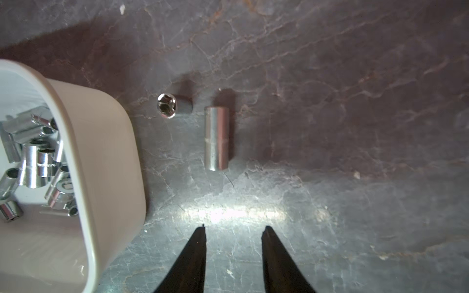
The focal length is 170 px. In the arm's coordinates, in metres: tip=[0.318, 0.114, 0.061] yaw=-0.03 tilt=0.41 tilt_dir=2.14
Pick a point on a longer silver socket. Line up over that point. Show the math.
Longer silver socket: at (217, 114)
Going straight down, the gripper lands at: (247, 198)
Gap right in the image ≈ -0.020 m
Gap up in the image ≈ 0.067 m
Image right, in the arm's axes = (cos(yaw), sin(yaw)) = (cos(-0.03), sin(-0.03)) = (1.000, -0.030)
Image up, in the arm's axes = (-sin(yaw), cos(yaw)) = (0.030, 1.000)
Move = gap right × image right + gap up × image up = -0.020 × (1.000, -0.030) + 0.067 × (0.030, 1.000) = (-0.018, 0.068) m
New position = tip + move = (0.318, 0.114) + (-0.018, 0.068) = (0.300, 0.182) m
Distance to move = √((-0.018)² + 0.068²) = 0.070 m
Lined up already (within 0.02 m)? 0.070 ≥ 0.02, so no
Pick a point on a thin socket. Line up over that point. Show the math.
Thin socket: at (173, 107)
Going straight down, the gripper lands at: (247, 198)
Gap right in the image ≈ -0.052 m
Gap up in the image ≈ 0.072 m
Image right, in the arm's axes = (cos(yaw), sin(yaw)) = (cos(-0.03), sin(-0.03)) = (1.000, -0.030)
Image up, in the arm's axes = (-sin(yaw), cos(yaw)) = (0.030, 1.000)
Move = gap right × image right + gap up × image up = -0.052 × (1.000, -0.030) + 0.072 × (0.030, 1.000) = (-0.050, 0.074) m
New position = tip + move = (0.318, 0.114) + (-0.050, 0.074) = (0.268, 0.188) m
Distance to move = √((-0.050)² + 0.074²) = 0.089 m
Lined up already (within 0.02 m)? 0.089 ≥ 0.02, so no
